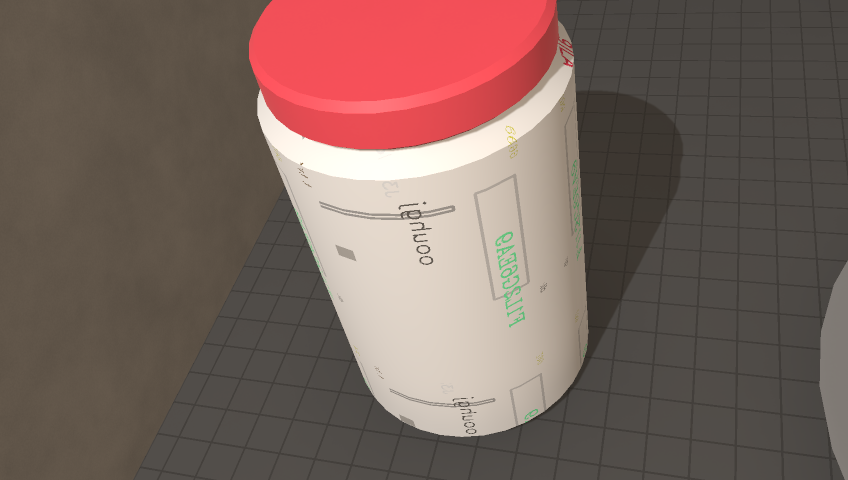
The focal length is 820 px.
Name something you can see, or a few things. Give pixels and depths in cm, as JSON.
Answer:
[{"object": "jar", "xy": [436, 195], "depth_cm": 20.5}]

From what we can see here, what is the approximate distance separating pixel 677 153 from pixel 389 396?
0.18 m

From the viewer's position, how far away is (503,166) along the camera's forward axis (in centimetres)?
20.6

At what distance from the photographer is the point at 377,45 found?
0.676 feet

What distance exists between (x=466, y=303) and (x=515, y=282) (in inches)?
0.61

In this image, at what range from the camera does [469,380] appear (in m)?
0.26

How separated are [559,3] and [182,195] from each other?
0.25m

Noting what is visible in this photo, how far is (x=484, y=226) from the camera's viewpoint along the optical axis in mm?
217

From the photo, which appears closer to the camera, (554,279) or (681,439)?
(554,279)

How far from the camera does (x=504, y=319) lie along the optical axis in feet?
0.81

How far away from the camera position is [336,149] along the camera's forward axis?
205mm

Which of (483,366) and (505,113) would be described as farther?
(483,366)

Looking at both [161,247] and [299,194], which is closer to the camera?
[299,194]

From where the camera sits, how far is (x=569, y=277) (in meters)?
0.26

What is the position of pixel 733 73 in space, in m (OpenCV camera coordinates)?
(0.154, -0.083, 0.408)

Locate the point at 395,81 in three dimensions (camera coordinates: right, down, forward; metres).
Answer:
(-0.007, -0.037, 0.194)

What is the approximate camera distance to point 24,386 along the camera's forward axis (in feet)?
1.26

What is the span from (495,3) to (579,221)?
0.08 metres
